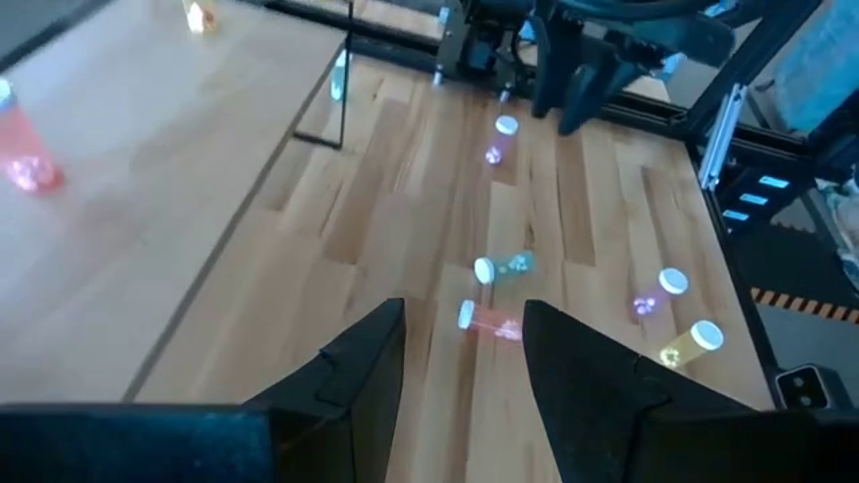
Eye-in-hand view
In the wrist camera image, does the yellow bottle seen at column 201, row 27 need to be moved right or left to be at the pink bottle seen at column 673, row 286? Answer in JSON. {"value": "right"}
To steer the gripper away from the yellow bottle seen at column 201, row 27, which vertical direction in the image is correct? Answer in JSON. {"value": "down"}
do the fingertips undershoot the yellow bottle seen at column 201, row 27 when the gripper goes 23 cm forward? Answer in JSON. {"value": true}
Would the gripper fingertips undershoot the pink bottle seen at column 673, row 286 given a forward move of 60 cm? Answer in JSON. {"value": false}
